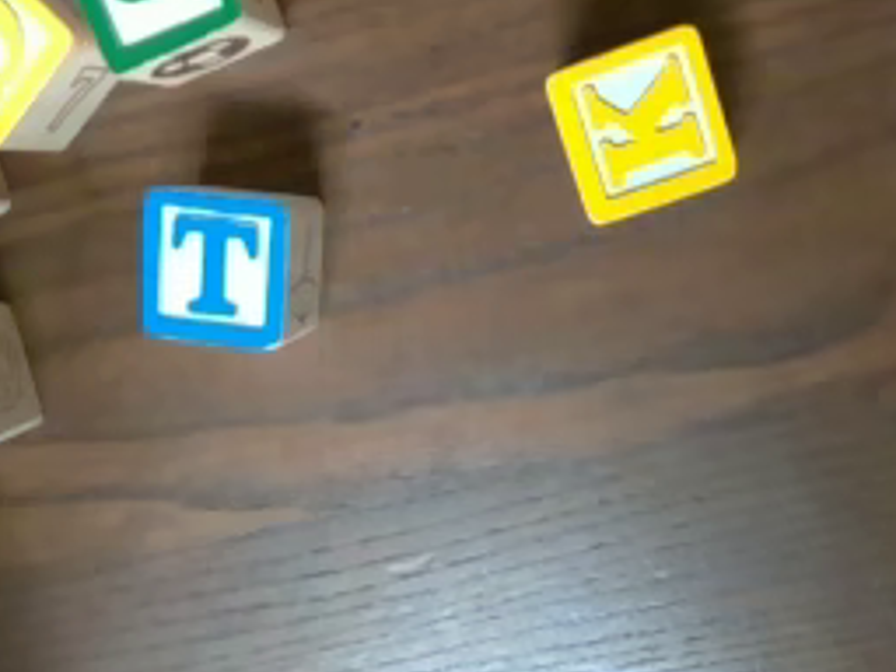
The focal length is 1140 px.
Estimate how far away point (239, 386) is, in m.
0.272
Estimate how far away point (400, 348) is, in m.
0.266
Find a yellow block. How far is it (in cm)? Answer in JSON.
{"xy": [631, 99], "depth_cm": 21.8}
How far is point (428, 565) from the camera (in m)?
0.280
